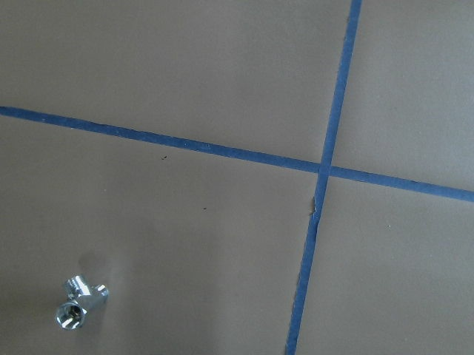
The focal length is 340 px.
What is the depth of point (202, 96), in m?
0.343
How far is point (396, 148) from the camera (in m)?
0.339
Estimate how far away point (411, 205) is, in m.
0.338
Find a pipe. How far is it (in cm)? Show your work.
Position in the image: (81, 301)
Edges: (69, 330), (89, 285)
Apparent span = sqrt((89 - 69)**2 + (330 - 285)**2) = 49 px
Actual span ~ 4.1 cm
Depth = focal length * actual span / apparent span = 340 * 4.1 / 49 = 28.4 cm
